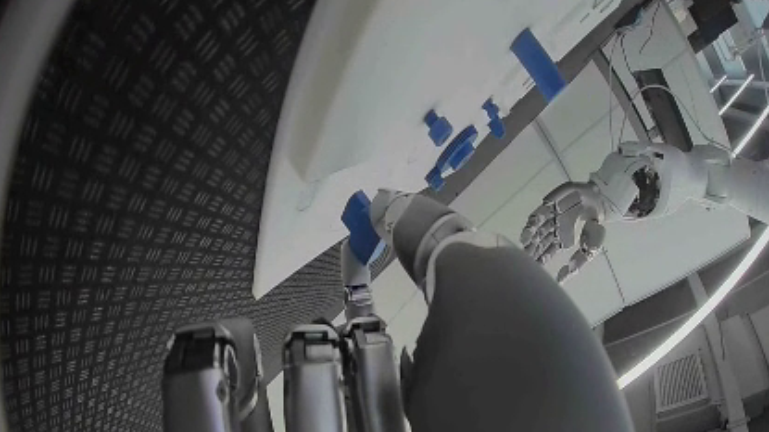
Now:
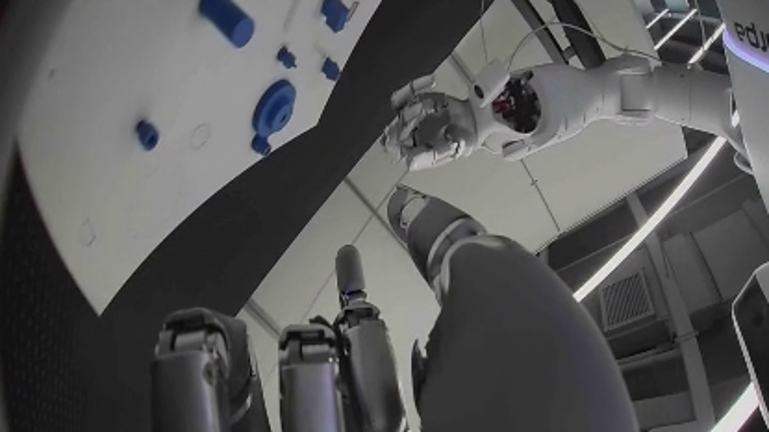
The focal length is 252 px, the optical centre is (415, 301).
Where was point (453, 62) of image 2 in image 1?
[536, 127]
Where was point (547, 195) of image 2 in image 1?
[617, 267]
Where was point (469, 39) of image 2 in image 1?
[555, 106]
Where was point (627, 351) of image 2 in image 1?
out of view
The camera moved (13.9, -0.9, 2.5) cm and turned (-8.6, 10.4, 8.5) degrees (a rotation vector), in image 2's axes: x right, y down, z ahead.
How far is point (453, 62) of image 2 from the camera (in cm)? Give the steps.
Match in image 1: (536, 127)
Lens distortion: too large to triangulate
Depth by eye ≈ 111.6 cm
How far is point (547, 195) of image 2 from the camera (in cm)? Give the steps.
Match in image 1: (617, 267)
Lens distortion: too large to triangulate
Depth by eye ≈ 135.8 cm
